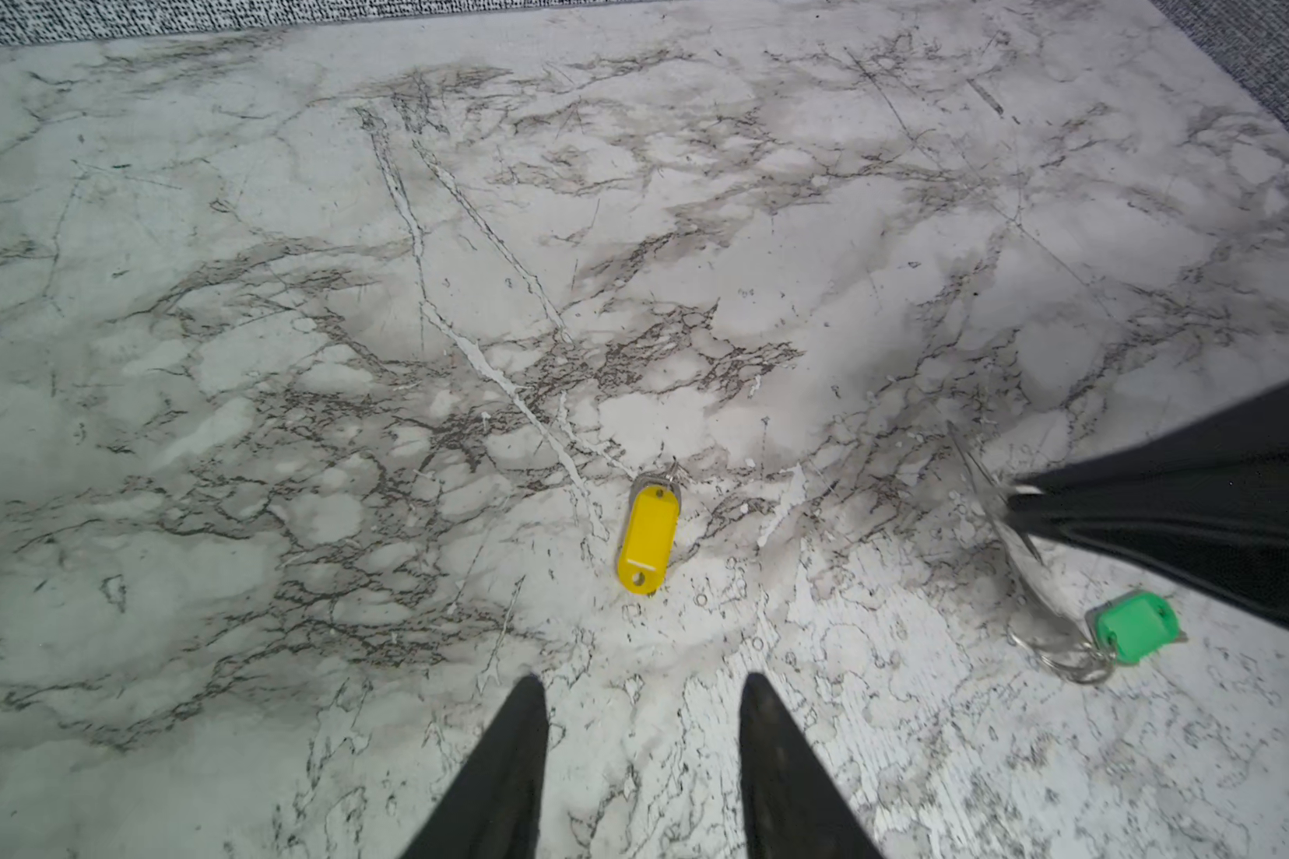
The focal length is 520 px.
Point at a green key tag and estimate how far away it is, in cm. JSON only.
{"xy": [1139, 629], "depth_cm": 25.6}
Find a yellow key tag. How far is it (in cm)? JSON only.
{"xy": [655, 499], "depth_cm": 25.4}
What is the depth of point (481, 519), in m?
0.245
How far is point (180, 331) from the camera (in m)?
0.263
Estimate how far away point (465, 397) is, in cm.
26.9
